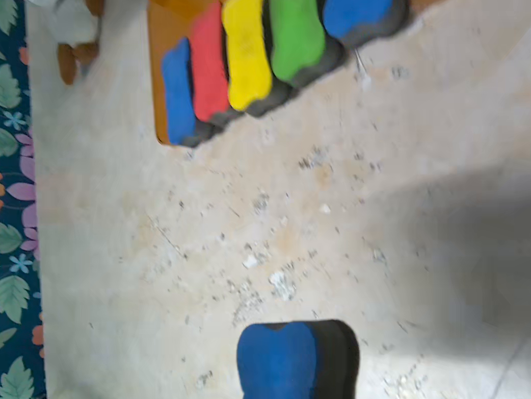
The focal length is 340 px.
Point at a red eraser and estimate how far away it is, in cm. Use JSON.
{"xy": [206, 36], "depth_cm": 23.1}
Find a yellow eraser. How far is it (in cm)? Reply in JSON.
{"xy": [250, 72], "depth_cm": 20.3}
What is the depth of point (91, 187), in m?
0.431
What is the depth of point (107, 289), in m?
0.409
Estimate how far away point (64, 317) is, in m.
0.504
